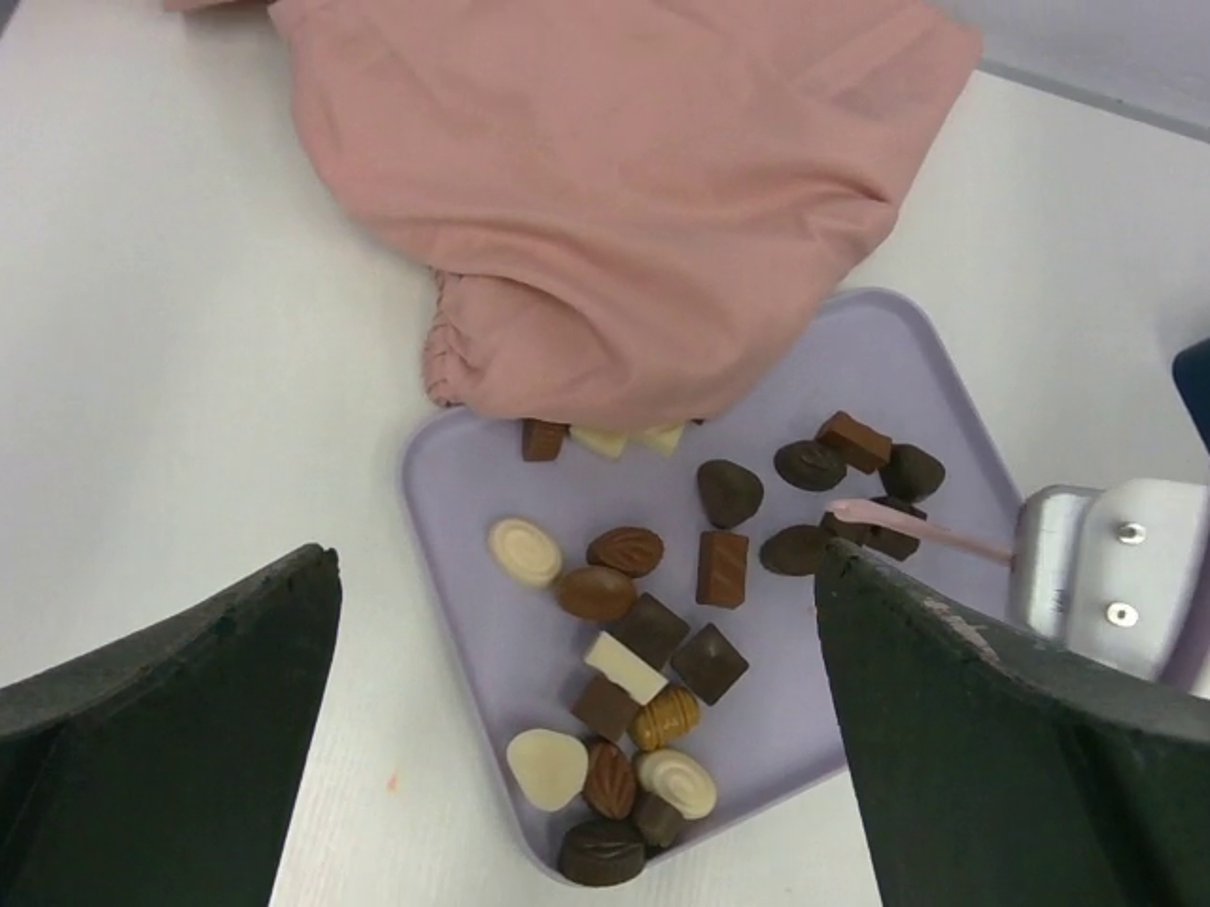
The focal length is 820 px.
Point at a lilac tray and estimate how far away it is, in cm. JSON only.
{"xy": [764, 741], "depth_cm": 37.9}
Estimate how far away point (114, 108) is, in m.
0.417
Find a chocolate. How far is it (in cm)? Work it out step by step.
Location: (709, 662)
Edges: (688, 686), (731, 643)
Span in the image = sqrt((731 - 688)**2 + (686 - 643)**2) = 61 px
Real span ~ 2.7 cm
Depth = focal length * real span / span in the image = 820 * 2.7 / 61 = 36.3 cm
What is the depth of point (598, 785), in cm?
34.6
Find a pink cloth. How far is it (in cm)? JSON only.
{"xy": [636, 161], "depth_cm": 41.5}
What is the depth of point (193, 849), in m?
0.092
